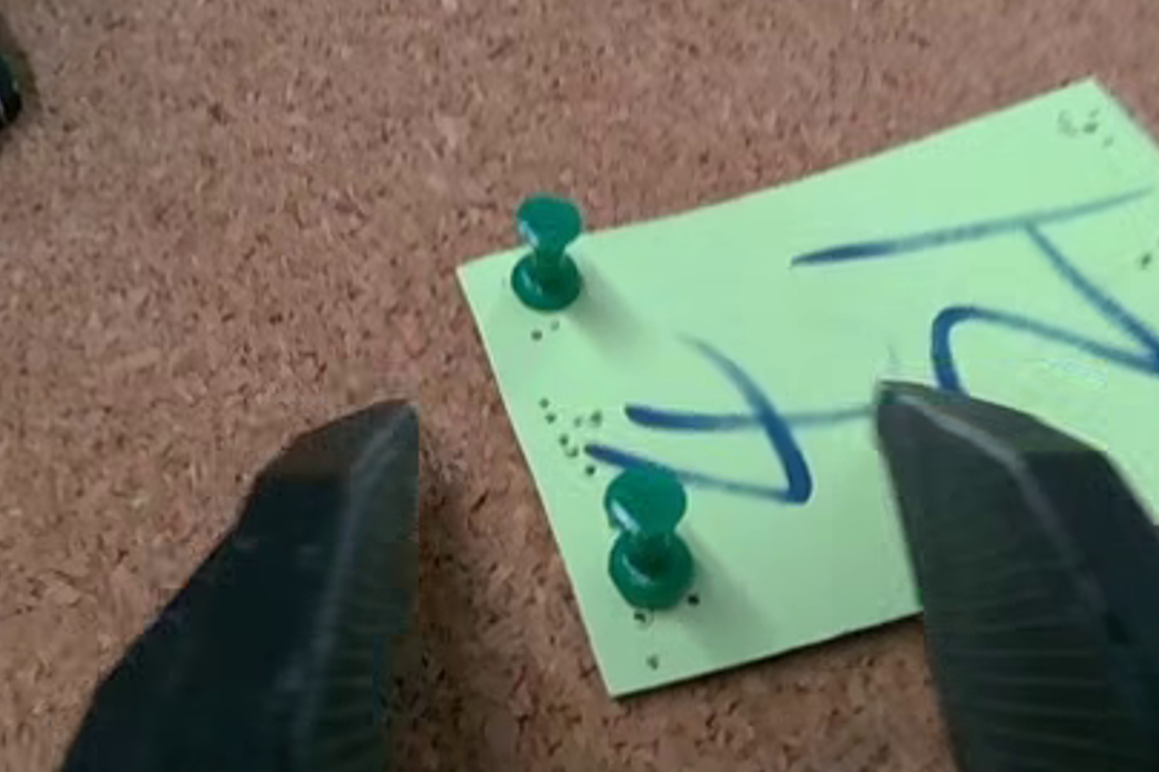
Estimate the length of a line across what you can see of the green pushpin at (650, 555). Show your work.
Real size ≈ 1.2 cm
Edge pixels: (646, 468), (653, 609)
Size in the image = √((653 − 646)² + (609 − 468)²) = 141 px
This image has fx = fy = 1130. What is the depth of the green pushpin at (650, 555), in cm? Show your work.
Depth = focal length × real size ÷ size in the image = 1130 × 1.2 ÷ 141 = 9.6 cm
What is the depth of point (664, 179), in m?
0.131
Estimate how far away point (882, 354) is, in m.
0.115
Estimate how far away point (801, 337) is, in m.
0.117
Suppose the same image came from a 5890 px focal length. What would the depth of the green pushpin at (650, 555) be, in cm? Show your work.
Depth = focal length × real size ÷ size in the image = 5890 × 1.2 ÷ 141 = 50.1 cm
